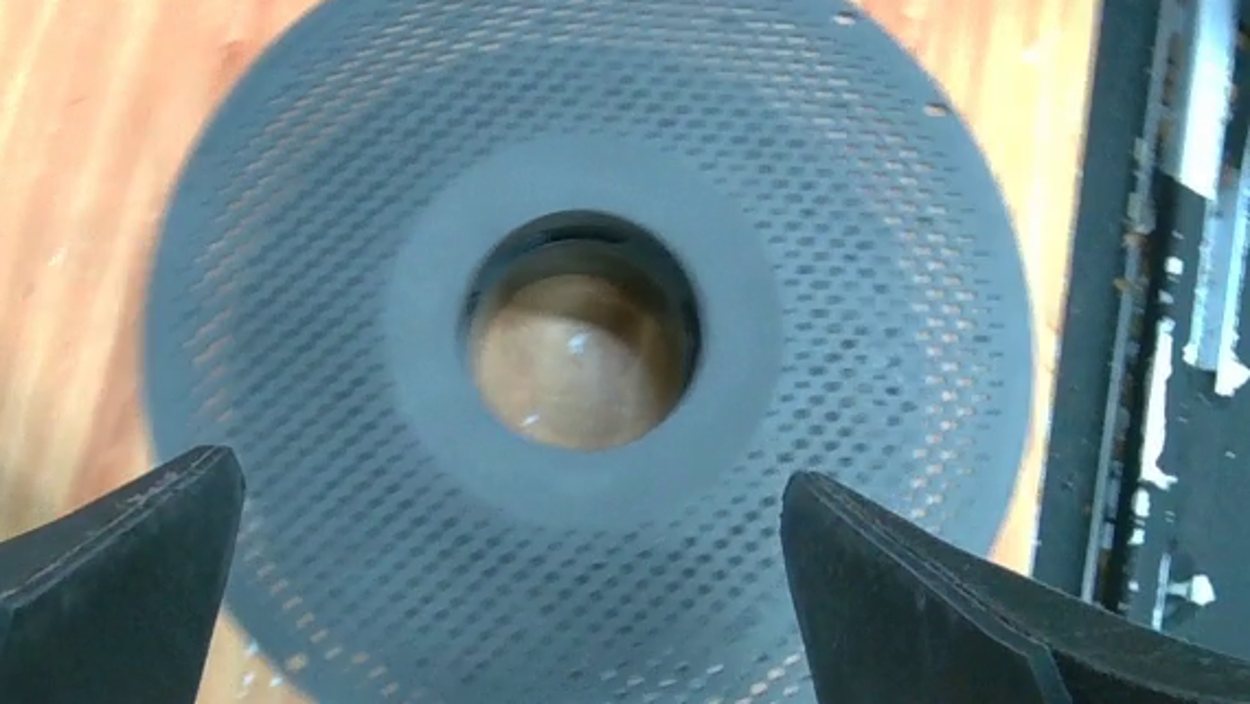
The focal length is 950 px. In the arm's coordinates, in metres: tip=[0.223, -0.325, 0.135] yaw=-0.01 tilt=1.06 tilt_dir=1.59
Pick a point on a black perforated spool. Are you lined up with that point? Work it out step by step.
Black perforated spool: pixel (505, 593)
Where the gripper would land if lowered straight down: (524, 498)
Offset right in the image ~ -0.003 m
Offset up in the image ~ -0.020 m
Image right, in the arm's axes = (cos(yaw), sin(yaw)) = (cos(-0.01), sin(-0.01)) = (1.000, -0.010)
Image up, in the arm's axes = (-sin(yaw), cos(yaw)) = (0.010, 1.000)
Move = offset right * image right + offset up * image up = -0.003 * (1.000, -0.010) + (-0.020) * (0.010, 1.000) = (-0.003, -0.020) m
Target = tip + move = (0.223, -0.325) + (-0.003, -0.020) = (0.220, -0.345) m
Distance to move = sqrt((-0.003)**2 + (-0.020)**2) = 0.02022 m
Lined up (within 0.02 m)? 0.02022 >= 0.02, so no
